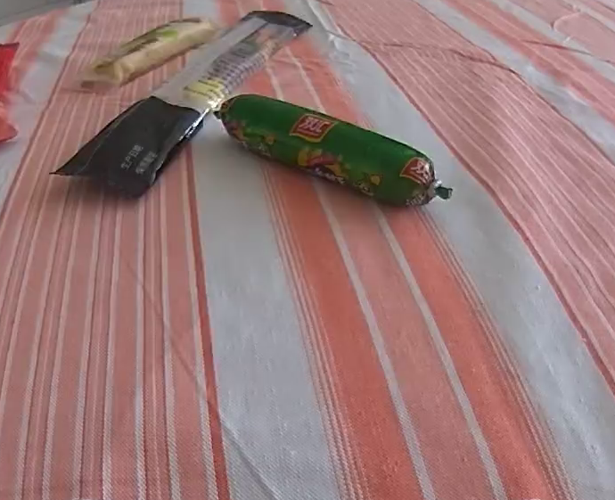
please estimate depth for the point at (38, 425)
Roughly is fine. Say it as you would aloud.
Thirteen centimetres.
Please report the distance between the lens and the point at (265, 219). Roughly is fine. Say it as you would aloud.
Twenty centimetres.
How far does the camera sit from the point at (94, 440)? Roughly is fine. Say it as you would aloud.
Thirteen centimetres.
